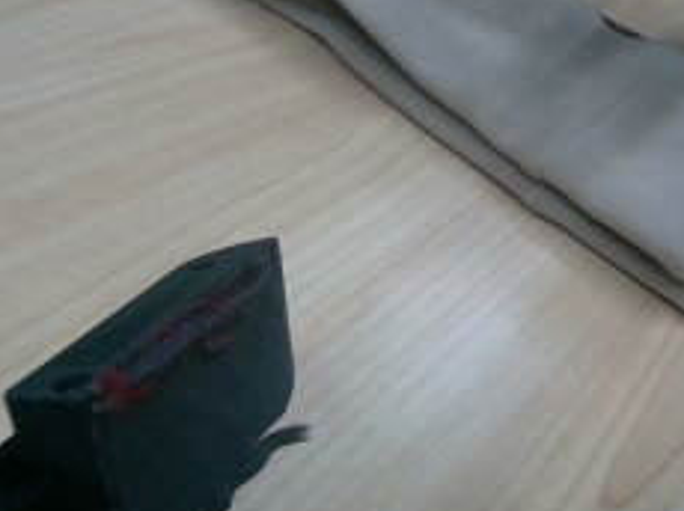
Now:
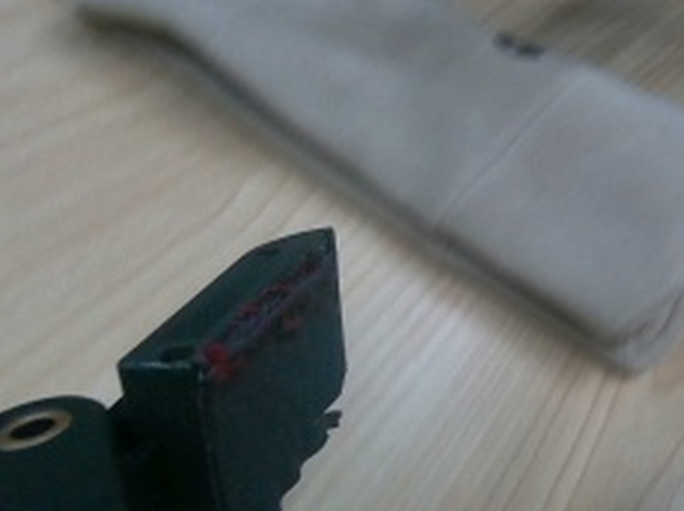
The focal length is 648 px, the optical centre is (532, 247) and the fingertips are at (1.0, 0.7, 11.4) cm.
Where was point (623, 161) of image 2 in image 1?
out of view
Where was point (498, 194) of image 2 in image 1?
[596, 150]
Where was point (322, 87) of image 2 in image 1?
[448, 46]
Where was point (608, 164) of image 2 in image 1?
out of view
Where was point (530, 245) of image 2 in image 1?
[622, 195]
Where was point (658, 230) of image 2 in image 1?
out of view
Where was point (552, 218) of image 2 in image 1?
[644, 174]
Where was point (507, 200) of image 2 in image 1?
[603, 155]
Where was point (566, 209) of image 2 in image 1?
[657, 168]
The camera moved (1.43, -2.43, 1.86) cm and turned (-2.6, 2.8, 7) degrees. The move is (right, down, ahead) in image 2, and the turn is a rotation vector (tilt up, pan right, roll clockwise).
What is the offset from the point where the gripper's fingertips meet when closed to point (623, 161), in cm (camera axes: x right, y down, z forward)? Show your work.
In image 1: out of view, so can't triangulate
Depth by eye ≈ 17.8 cm
Right of the camera = (x - centre x) * depth / focal length = (623 - 532) * 17.8 / 648 = 2.5 cm
Down from the camera = (y - centre y) * depth / focal length = (161 - 247) * 17.8 / 648 = -2.4 cm
Offset = (right, down, depth) - fingertips = (2.5, -2.4, 17.8) - (1.0, 0.7, 11.4) = (1.5, -3.1, 6.4) cm
Between the fingers? no
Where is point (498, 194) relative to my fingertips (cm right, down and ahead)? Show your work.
In image 1: (596, 150)
Lens distortion: small
Corrected for the turn = (596, 150) rotated by (2.6, -2.8, -7) degrees = (550, 115)
Disparity in y = 115 - 194 = -79 px
Pixels from centre = 115 - 247 = -132 px
Depth = (focal length * move down - pixels from centre * move ahead) / disparity = (648 * (-2.43) - (-132) * 1.86) / (-79) = (-1574.64 - (-245.52)) / (-79) = -1329.12 / (-79) = 16.8 cm
Right of the camera = (x - centre x) * depth / focal length = (498 - 532) * 16.8 / 648 = -0.9 cm
Down from the camera = (y - centre y) * depth / focal length = (194 - 247) * 16.8 / 648 = -1.4 cm
Offset = (right, down, depth) - fingertips = (-0.9, -1.4, 16.8) - (1.0, 0.7, 11.4) = (-1.9, -2.1, 5.4) cm
Between the fingers? no
